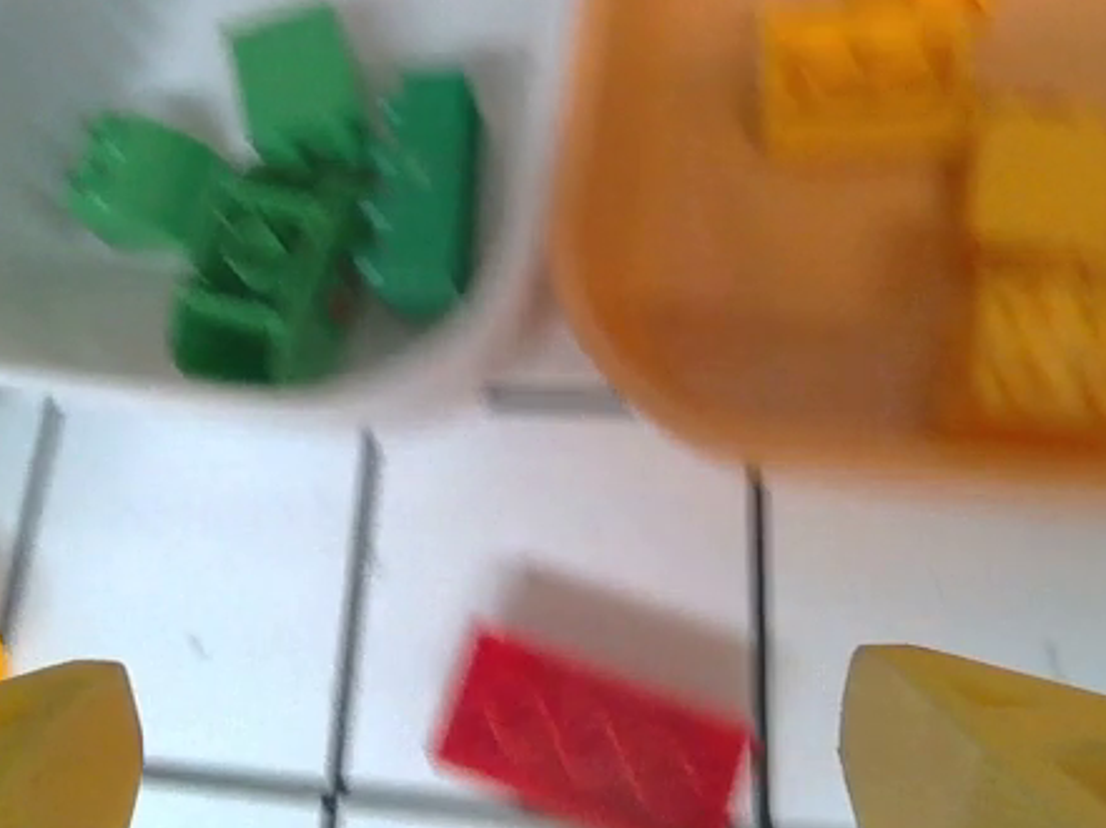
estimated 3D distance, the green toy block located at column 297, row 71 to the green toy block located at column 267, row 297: 0.069 metres
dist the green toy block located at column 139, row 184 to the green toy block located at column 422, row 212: 0.087 metres
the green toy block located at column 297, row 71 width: 0.033 metres
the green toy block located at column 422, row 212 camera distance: 0.248 metres
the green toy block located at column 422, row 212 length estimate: 0.065 metres
